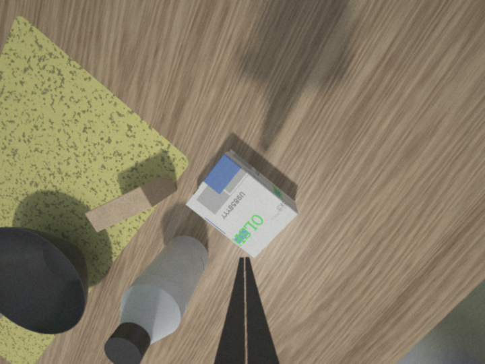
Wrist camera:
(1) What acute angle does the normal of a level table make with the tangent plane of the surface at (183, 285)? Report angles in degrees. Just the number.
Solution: 0
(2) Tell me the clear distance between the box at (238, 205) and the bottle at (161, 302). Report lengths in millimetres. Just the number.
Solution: 50
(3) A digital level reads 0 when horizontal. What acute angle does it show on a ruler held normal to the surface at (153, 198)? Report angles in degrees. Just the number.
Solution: 0
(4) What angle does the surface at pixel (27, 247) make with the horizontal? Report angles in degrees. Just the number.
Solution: 44
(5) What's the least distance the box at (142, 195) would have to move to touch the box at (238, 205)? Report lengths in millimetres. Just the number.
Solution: 25
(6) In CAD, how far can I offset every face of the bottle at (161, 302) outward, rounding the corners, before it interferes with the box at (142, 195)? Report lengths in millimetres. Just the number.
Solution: 54
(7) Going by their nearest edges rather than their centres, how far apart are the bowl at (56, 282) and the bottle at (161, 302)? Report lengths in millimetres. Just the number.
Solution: 75
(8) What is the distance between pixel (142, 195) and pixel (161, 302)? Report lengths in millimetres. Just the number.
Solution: 96
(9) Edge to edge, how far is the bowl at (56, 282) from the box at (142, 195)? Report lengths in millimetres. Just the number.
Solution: 58
